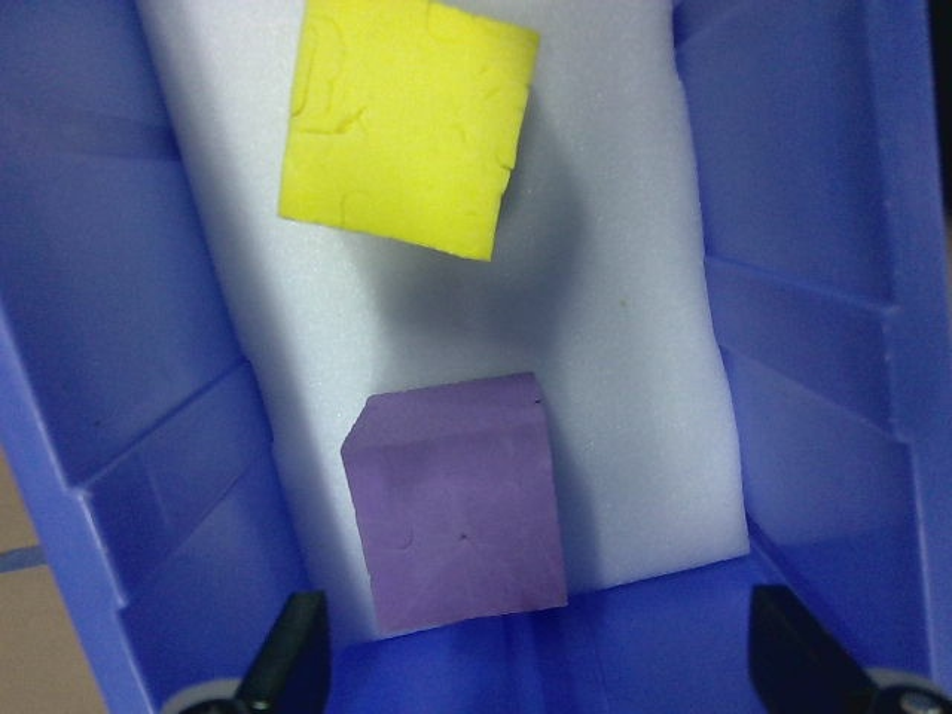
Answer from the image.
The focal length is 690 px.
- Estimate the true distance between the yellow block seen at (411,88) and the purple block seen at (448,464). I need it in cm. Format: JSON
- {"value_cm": 10.1}
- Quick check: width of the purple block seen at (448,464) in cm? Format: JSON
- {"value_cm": 5.7}
